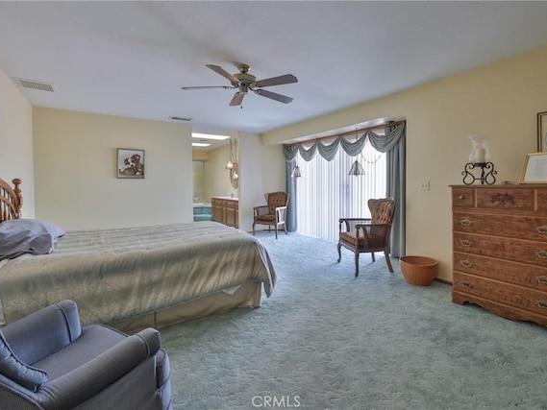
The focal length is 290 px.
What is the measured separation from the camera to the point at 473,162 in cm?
291

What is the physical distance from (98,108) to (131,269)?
3.68 m

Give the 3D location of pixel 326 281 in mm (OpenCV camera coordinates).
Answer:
(675, 974, 3632)

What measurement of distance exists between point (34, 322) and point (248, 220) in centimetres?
567

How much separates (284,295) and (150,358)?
199cm

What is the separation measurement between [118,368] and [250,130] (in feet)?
19.7

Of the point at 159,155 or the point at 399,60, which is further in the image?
the point at 159,155

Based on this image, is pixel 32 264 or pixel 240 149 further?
pixel 240 149

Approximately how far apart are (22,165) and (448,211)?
5.65 metres

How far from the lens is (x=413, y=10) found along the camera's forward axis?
81.0 inches

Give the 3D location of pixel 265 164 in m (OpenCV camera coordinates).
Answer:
(-0.18, -1.01, 7.21)

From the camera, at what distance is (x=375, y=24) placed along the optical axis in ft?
7.39

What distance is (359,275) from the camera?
383cm

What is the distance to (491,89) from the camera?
2984mm

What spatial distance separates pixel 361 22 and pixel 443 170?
2.13 meters

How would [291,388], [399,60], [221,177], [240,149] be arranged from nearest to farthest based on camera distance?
[291,388] → [399,60] → [240,149] → [221,177]

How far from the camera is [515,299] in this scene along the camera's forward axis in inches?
96.8

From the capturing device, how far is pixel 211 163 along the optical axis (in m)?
10.1

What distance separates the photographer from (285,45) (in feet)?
8.58

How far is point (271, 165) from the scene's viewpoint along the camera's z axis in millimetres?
7257

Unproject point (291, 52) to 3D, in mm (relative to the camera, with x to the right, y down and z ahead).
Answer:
(179, -1457, 2747)

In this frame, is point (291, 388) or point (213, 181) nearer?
point (291, 388)

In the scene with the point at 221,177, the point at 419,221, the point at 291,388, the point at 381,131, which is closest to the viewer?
the point at 291,388
